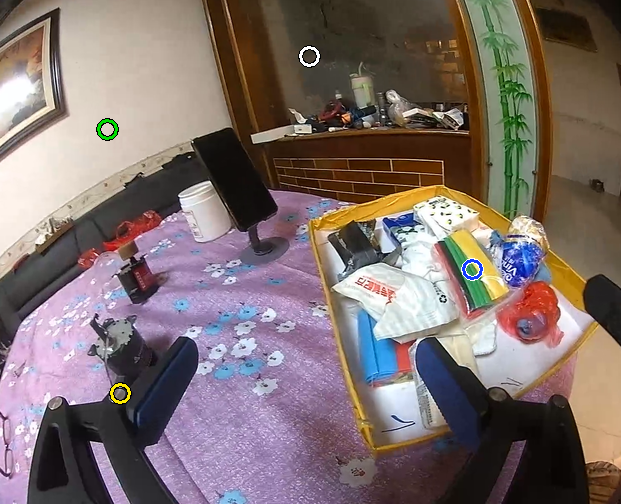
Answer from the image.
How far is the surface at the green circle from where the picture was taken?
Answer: 115.3 cm
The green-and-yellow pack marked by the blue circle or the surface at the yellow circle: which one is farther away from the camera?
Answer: The green-and-yellow pack marked by the blue circle
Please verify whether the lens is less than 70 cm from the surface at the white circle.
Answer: No
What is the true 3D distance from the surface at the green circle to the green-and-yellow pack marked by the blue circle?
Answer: 192.1 cm
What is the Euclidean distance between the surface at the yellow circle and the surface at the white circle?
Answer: 154.0 cm
